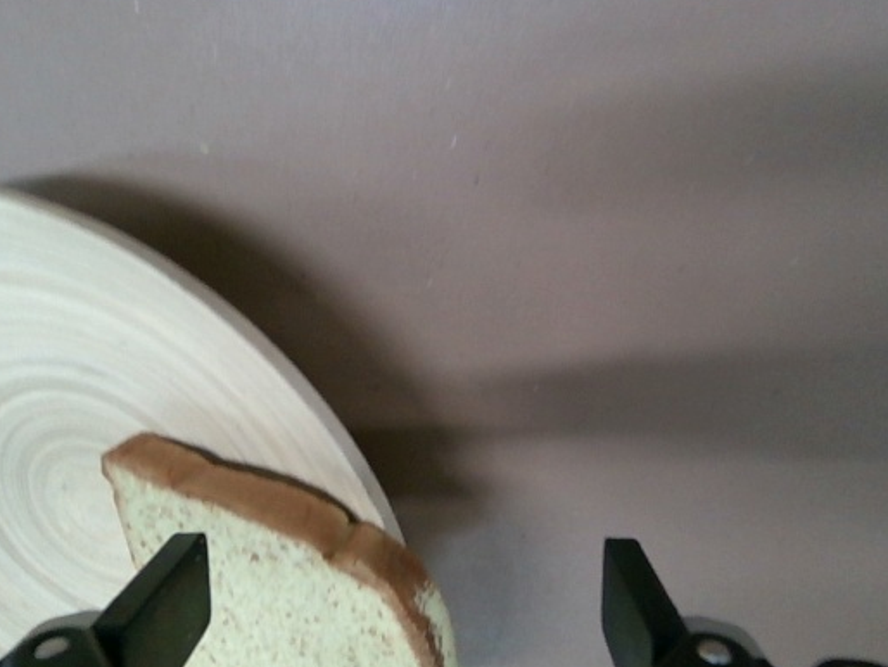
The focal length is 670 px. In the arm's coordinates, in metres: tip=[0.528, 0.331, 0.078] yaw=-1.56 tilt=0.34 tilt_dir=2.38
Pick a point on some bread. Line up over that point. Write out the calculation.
Bread: at (330, 626)
Spot straight below the gripper: (478, 398)
Offset right in the picture ≈ -0.038 m
Offset up in the picture ≈ -0.061 m
Picture right, in the arm's axes = (cos(yaw), sin(yaw)) = (cos(-1.56), sin(-1.56)) = (0.011, -1.000)
Picture up, in the arm's axes = (-sin(yaw), cos(yaw)) = (1.000, 0.011)
Move = offset right × picture right + offset up × picture up = -0.038 × (0.011, -1.000) + (-0.061) × (1.000, 0.011) = (-0.061, 0.037) m
Goal = tip + move = (0.528, 0.331) + (-0.061, 0.037) = (0.467, 0.368) m
Length of the move = √((-0.061)² + 0.037²) = 0.071 m
Lined up to begin with (within 0.02 m)? 0.071 ≥ 0.02, so no
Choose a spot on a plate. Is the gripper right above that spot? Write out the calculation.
Plate: at (54, 339)
Spot straight below the gripper: (478, 398)
Offset right in the picture ≈ -0.155 m
Offset up in the picture ≈ 0.018 m
Picture right, in the arm's axes = (cos(yaw), sin(yaw)) = (cos(-1.56), sin(-1.56)) = (0.011, -1.000)
Picture up, in the arm's axes = (-sin(yaw), cos(yaw)) = (1.000, 0.011)
Move = offset right × picture right + offset up × picture up = -0.155 × (0.011, -1.000) + 0.018 × (1.000, 0.011) = (0.016, 0.155) m
Goal = tip + move = (0.528, 0.331) + (0.016, 0.155) = (0.544, 0.486) m
Length of the move = √(0.016² + 0.155²) = 0.156 m
Lined up (within 0.02 m)? 0.156 ≥ 0.02, so no
